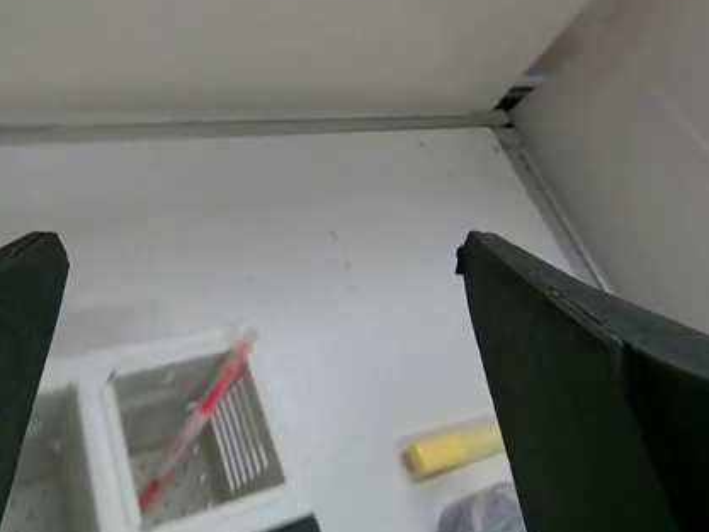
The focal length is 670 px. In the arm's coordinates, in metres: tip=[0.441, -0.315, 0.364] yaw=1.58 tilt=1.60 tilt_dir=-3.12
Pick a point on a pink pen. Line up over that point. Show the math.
Pink pen: pixel (240, 350)
Where the gripper would land: (109, 498)
Offset right in the picture ≈ 0.058 m
Offset up in the picture ≈ 0.080 m
Picture right, in the arm's axes = (cos(yaw), sin(yaw)) = (cos(1.58), sin(1.58)) = (-0.009, 1.000)
Picture up, in the arm's axes = (-sin(yaw), cos(yaw)) = (-1.000, -0.009)
Move = offset right · picture right + offset up · picture up = 0.058 · (-0.009, 1.000) + 0.080 · (-1.000, -0.009) = (-0.081, 0.057) m
New position = tip + move = (0.441, -0.315) + (-0.081, 0.057) = (0.360, -0.258) m
Length of the move = √((-0.081)² + 0.057²) = 0.099 m
Lined up before moving (within 0.02 m)? 0.099 ≥ 0.02, so no
